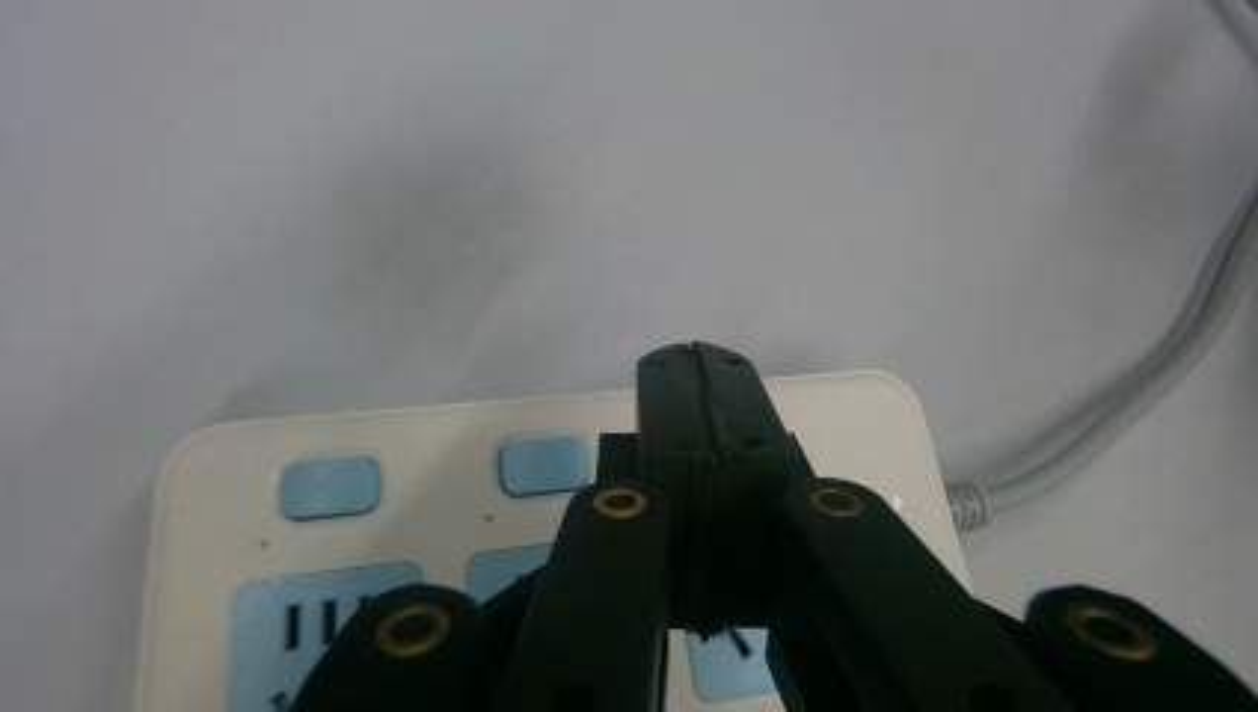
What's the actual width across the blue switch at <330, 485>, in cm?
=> 1.2 cm
